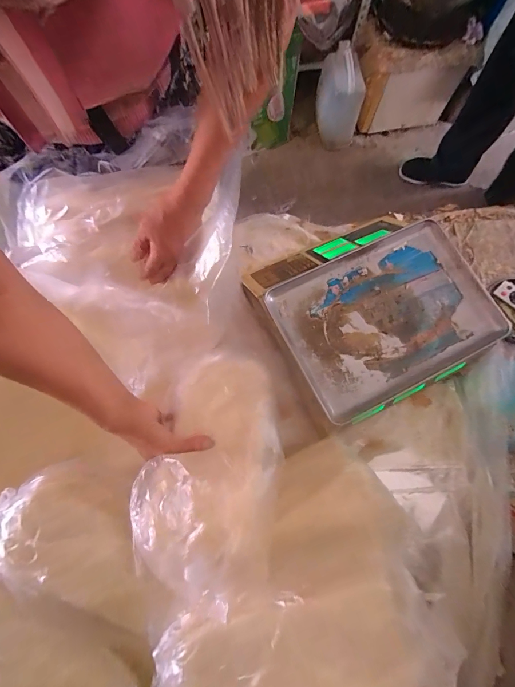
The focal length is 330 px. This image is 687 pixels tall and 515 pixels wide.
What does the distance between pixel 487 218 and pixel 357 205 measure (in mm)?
682

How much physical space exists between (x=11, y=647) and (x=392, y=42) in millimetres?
1643

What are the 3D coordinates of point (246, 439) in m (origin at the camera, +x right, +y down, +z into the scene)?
(-0.014, 0.125, 0.423)

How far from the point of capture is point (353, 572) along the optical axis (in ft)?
1.21

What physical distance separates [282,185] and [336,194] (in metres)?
0.23

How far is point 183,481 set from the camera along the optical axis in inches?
13.87

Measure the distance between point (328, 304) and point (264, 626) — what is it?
417mm

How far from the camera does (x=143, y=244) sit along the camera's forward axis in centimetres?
46.1

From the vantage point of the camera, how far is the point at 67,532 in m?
0.43

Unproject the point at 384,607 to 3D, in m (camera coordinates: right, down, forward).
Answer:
(0.135, 0.280, 0.347)

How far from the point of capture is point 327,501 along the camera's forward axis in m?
0.42

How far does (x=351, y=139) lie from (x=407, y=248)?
97.9cm

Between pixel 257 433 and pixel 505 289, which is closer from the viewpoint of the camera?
pixel 257 433

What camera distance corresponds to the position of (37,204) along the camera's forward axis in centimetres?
49.4

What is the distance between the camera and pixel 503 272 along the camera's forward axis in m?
0.68

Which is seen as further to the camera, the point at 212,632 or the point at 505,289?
the point at 505,289

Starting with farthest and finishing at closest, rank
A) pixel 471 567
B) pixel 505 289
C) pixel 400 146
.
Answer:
pixel 400 146 → pixel 505 289 → pixel 471 567

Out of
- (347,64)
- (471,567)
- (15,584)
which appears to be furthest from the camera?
(347,64)

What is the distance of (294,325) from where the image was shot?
51.1 cm

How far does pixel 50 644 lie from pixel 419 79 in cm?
164.8

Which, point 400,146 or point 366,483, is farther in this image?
point 400,146

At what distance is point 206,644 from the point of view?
36.9cm

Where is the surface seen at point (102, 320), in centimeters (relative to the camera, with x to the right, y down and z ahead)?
(-21.7, -3.2, 45.7)
